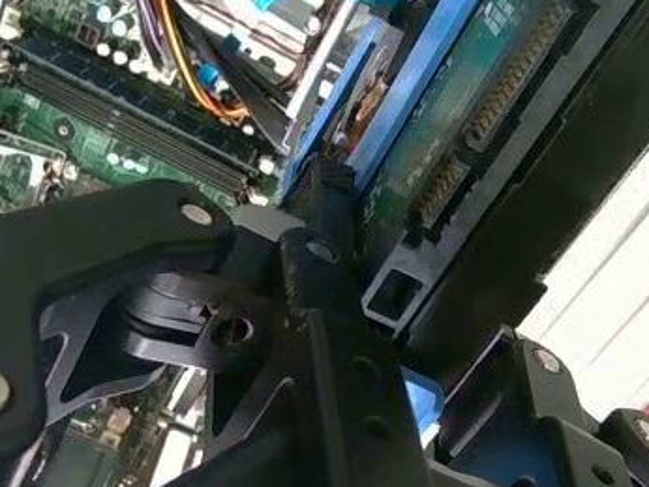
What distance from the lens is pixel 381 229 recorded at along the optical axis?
13.6 centimetres

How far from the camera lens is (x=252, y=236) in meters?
0.12

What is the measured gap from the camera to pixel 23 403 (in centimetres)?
6.8

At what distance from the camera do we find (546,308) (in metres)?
0.46

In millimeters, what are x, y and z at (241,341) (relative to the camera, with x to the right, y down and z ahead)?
(-12, 15, 111)

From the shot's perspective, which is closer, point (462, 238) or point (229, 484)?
point (229, 484)

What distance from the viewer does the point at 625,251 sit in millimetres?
443

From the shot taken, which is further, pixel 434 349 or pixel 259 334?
pixel 434 349

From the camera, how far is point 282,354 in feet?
0.32

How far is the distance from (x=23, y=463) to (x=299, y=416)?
3.0cm

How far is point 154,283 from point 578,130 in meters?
0.07

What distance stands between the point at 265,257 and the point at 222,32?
241mm

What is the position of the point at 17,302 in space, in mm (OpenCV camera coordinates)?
(-32, 6, 79)

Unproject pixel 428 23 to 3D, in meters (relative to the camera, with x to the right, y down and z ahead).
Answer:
(0.021, -0.045, 0.153)

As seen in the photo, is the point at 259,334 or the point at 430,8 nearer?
the point at 259,334

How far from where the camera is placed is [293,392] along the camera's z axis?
0.09 metres

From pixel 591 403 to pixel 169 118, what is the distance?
1.089ft

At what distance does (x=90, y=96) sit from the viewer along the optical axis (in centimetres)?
38.5

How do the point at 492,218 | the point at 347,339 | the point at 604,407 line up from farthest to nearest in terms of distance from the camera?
the point at 604,407, the point at 492,218, the point at 347,339

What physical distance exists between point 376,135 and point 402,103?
1.0cm

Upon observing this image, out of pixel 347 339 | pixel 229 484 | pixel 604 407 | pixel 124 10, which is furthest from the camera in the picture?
pixel 604 407

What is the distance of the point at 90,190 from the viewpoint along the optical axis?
425 mm

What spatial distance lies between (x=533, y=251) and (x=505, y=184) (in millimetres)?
13
